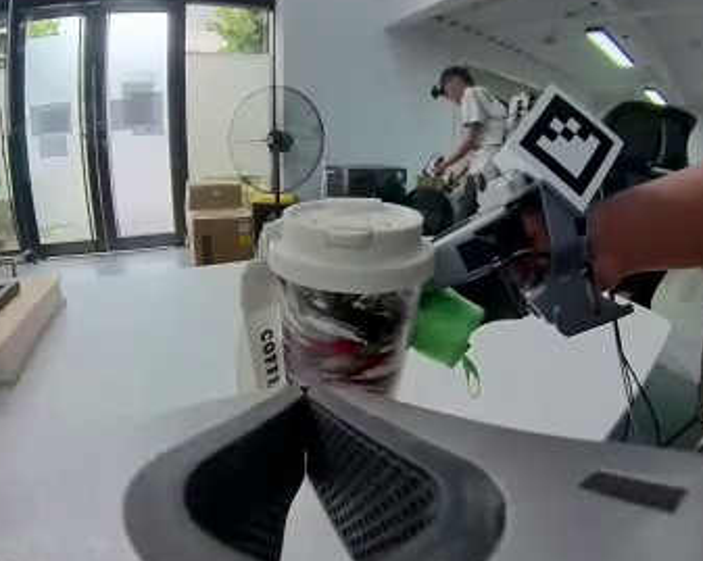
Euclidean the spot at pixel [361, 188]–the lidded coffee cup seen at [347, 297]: 255.8 centimeters
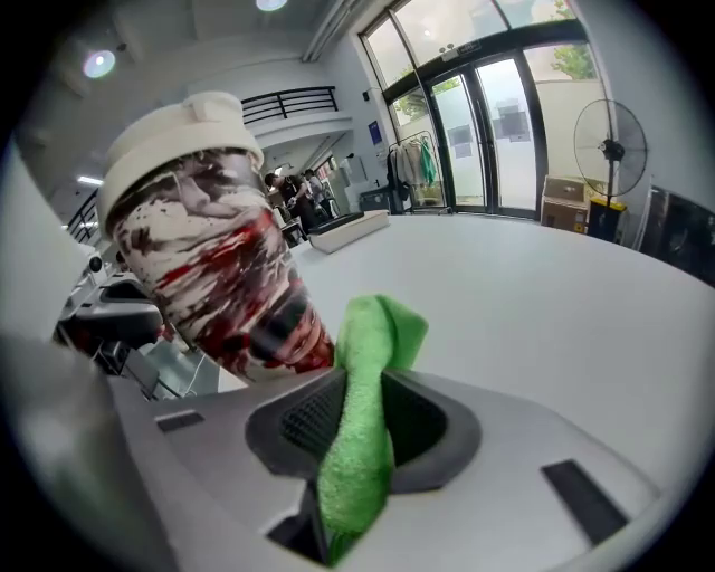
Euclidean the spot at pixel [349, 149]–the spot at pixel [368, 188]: 124.0 centimeters
